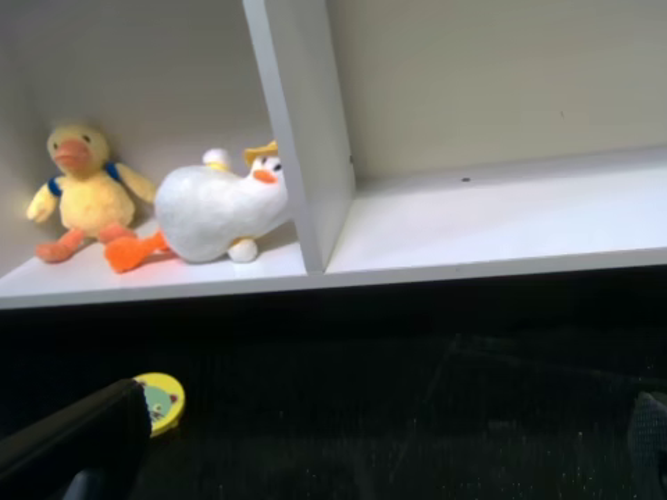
the surface at (563, 165) z distance from camera:
43.2 centimeters
the surface at (623, 356) camera depth:
31.4 centimeters
farther item, the surface at (248, 286) vs the surface at (43, 53):
the surface at (43, 53)
the surface at (443, 346) depth from viewpoint:
36.3 centimeters
